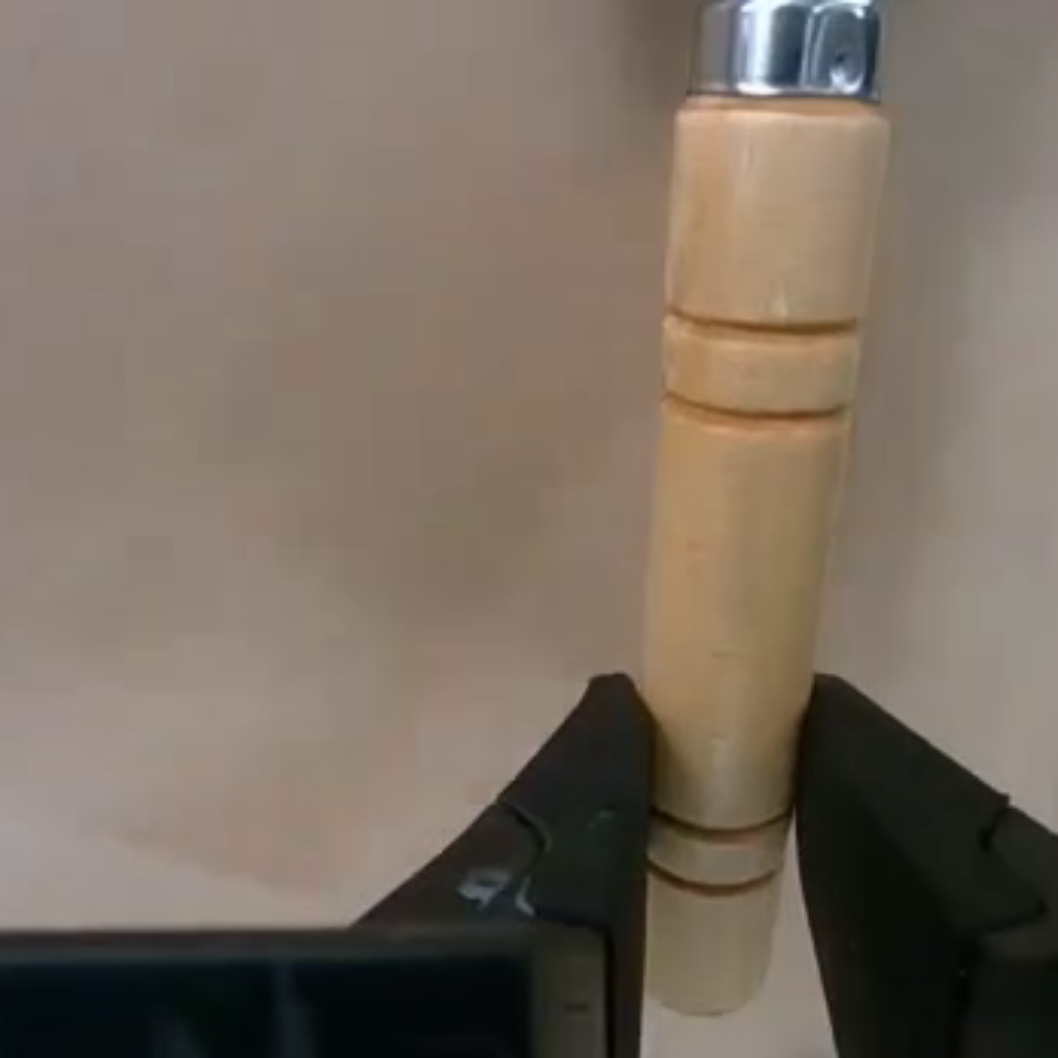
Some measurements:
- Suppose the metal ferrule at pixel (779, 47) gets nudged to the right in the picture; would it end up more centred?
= no
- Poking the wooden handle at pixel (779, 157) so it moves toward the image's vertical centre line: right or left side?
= right
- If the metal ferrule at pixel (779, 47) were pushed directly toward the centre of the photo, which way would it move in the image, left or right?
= left
